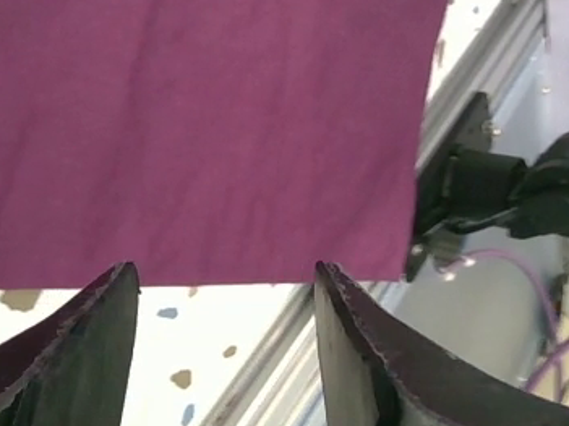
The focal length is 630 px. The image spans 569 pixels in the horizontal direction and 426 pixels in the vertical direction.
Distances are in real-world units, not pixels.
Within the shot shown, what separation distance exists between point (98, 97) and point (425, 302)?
1.378 ft

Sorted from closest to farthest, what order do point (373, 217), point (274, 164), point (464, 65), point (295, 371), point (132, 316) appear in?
point (132, 316)
point (274, 164)
point (295, 371)
point (373, 217)
point (464, 65)

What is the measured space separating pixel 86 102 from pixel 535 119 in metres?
0.642

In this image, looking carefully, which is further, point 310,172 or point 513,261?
point 513,261

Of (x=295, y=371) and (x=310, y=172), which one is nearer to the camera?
(x=310, y=172)

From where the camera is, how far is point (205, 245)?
1.103ft

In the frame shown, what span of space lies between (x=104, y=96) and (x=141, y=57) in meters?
0.026

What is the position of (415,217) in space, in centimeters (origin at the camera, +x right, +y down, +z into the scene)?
(10.9, 0.3, 53.3)

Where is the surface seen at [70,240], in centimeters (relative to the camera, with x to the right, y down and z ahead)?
(-9.1, 1.1, 26.6)

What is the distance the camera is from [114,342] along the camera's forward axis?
11.8cm

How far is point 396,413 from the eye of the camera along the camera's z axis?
71 mm

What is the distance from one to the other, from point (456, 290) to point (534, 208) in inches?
7.51

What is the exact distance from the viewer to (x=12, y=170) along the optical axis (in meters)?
0.237

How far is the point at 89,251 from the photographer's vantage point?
0.276 m

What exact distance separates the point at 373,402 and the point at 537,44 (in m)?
0.730

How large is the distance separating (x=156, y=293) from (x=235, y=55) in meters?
0.128

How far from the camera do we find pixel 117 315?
121 millimetres

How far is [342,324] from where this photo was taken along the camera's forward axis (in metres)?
0.105

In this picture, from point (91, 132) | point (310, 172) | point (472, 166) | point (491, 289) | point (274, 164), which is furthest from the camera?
point (491, 289)

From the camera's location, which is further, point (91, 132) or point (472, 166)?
point (472, 166)

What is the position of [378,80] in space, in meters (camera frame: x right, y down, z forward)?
(0.067, -0.096, 0.451)

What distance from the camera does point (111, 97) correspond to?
10.50 inches

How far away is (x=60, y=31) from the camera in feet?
0.787
